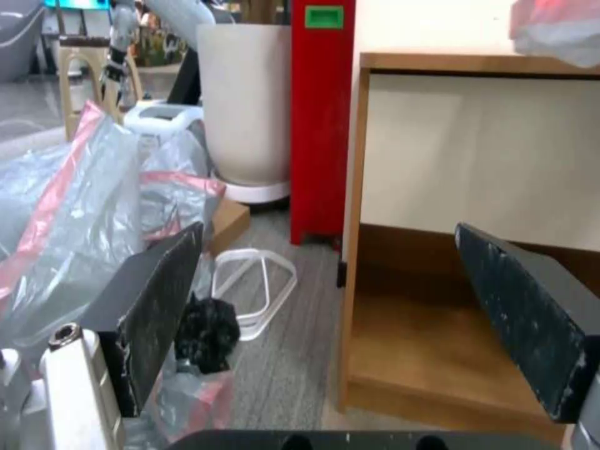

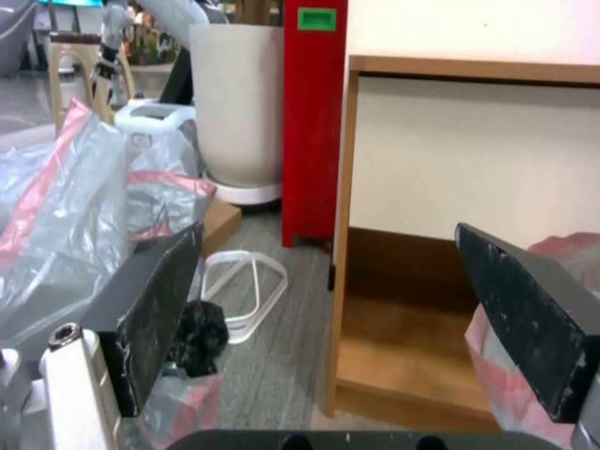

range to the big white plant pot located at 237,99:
97.7 cm
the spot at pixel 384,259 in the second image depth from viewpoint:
75.2 cm
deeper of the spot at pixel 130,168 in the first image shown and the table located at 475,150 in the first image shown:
the spot at pixel 130,168 in the first image shown
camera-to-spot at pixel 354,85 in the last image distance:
36.4 cm
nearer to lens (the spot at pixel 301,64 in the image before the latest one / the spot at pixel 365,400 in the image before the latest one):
the spot at pixel 365,400 in the image before the latest one
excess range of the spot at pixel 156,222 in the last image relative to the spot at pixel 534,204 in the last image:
26.7 cm
